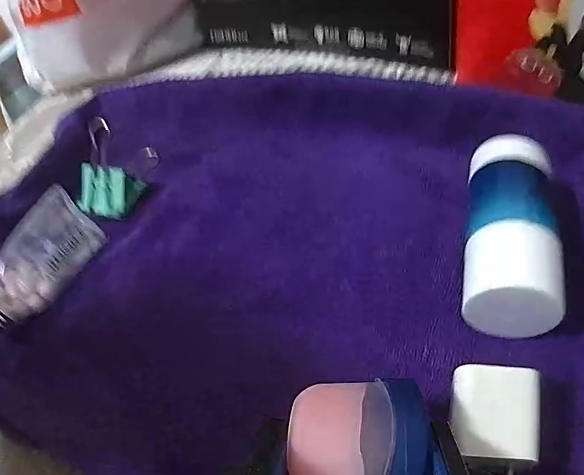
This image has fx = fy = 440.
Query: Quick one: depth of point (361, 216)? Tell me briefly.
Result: The depth is 7.7 in.
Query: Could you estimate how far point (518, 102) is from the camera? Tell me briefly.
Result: Approximately 7.1 in.
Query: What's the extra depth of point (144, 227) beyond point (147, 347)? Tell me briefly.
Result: by 1.9 in
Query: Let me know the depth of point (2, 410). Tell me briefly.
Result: Depth: 5.6 in.
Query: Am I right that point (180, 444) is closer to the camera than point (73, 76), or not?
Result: yes
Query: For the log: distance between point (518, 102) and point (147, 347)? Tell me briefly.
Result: I get 7.9 in.
